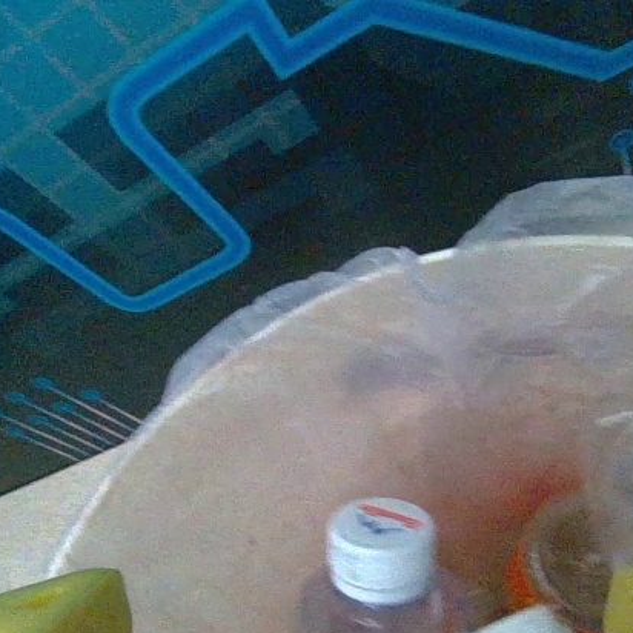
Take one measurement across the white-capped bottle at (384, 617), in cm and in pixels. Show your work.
Actual span ≈ 5.1 cm
Edge pixels: (298, 617), (464, 617)
Span in pixels = 464 - 298 = 166 px
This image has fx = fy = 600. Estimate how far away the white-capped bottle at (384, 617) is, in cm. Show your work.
Depth = focal length · actual span / span in pixels = 600 · 5.1 / 166 = 18.4 cm
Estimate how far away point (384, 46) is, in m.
0.34
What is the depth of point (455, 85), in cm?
36.0
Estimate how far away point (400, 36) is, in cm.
33.2
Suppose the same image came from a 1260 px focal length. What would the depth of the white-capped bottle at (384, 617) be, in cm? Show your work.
Depth = focal length · actual span / span in pixels = 1260 · 5.1 / 166 = 38.7 cm
